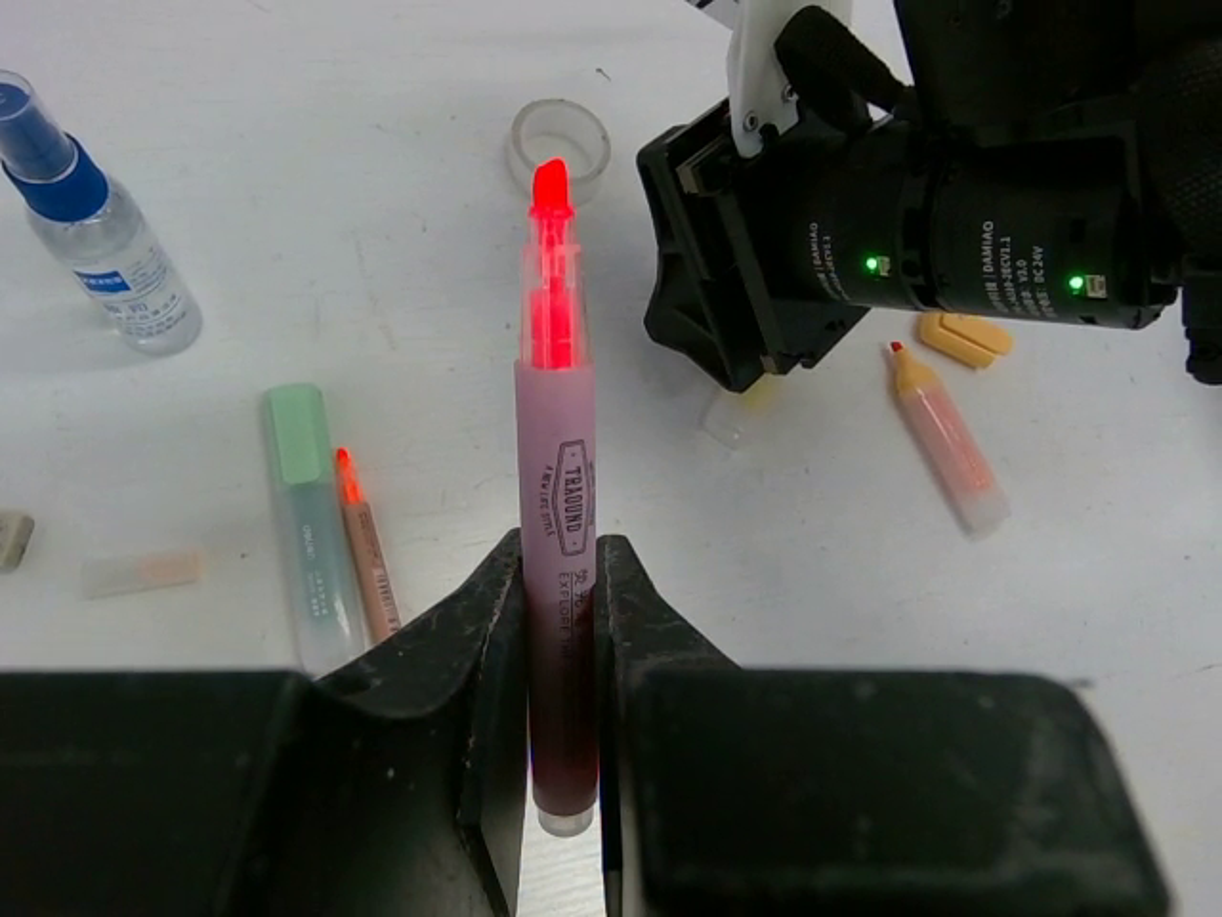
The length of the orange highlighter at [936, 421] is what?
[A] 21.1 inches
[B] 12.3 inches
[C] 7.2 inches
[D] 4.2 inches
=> D
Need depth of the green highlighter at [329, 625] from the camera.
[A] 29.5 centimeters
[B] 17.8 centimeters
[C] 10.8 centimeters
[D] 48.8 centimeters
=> A
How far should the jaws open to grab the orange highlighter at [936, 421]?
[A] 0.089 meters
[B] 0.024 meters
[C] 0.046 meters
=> B
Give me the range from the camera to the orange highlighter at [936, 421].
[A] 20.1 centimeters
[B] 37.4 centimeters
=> B
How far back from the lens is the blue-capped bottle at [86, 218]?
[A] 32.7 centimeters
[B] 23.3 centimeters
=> B
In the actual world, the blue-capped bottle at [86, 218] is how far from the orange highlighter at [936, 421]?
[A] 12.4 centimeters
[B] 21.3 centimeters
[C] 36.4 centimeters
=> C
